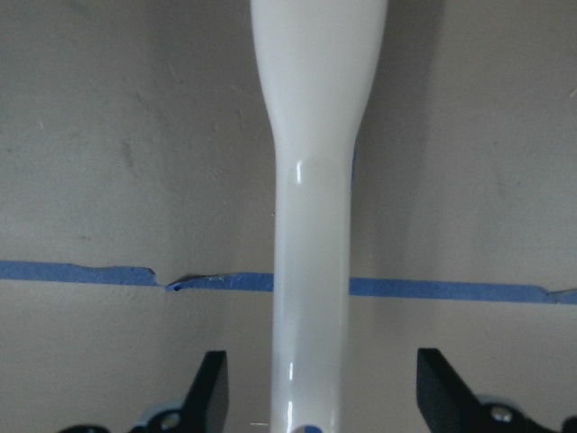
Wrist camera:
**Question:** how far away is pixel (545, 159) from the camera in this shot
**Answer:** 18.3 cm

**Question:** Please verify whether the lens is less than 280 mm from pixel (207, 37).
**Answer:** Yes

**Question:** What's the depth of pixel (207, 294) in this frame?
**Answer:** 20.4 cm

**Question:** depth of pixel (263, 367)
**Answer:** 22.0 cm

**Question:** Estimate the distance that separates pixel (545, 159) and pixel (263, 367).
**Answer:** 16.8 cm

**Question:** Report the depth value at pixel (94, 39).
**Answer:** 16.3 cm

